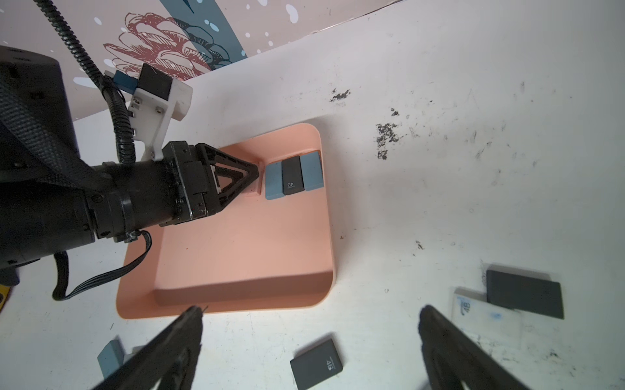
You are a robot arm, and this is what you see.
In gripper-forward terms, how far away is the dark eraser seen at (316,362) from the tips?
Approximately 55 millimeters
What left-right and up-down translation of the end effector aligns it with the dark eraser seen at (316,362), leaving depth alone?
Right 4 millimeters, then down 136 millimeters
